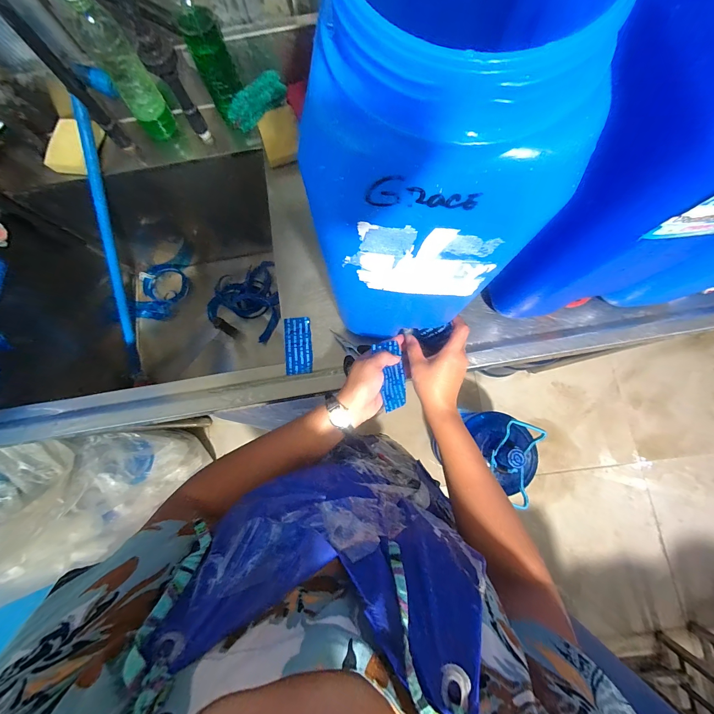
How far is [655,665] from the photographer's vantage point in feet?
3.50

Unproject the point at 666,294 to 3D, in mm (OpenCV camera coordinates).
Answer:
(459, -93, 456)

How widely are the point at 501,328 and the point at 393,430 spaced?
2.873 ft

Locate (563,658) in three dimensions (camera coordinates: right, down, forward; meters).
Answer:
(0.160, 0.234, 0.238)

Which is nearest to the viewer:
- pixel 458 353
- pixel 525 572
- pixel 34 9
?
pixel 525 572

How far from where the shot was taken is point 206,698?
149mm

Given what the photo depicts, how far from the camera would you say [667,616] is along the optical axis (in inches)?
44.50

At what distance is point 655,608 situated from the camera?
1144 millimetres

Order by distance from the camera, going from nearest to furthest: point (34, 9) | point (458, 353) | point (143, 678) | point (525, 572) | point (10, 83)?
point (143, 678) → point (525, 572) → point (458, 353) → point (34, 9) → point (10, 83)

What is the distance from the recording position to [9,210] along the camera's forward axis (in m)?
0.59

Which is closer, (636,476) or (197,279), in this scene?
(197,279)

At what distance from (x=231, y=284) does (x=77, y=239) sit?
34.7cm

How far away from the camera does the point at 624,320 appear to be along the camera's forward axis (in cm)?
49.9

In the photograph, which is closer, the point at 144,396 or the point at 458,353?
the point at 458,353

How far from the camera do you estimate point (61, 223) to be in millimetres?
687

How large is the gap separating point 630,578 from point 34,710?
173.1 centimetres

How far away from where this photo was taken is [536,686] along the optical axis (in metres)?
0.21

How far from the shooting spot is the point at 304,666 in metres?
0.16

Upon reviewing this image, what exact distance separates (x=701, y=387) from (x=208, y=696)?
6.094 feet

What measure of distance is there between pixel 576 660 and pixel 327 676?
0.21 m

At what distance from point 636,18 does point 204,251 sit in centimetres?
99.3

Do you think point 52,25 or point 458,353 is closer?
point 458,353

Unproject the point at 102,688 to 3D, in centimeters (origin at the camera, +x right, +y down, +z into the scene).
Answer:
(-12.2, 15.9, 14.7)
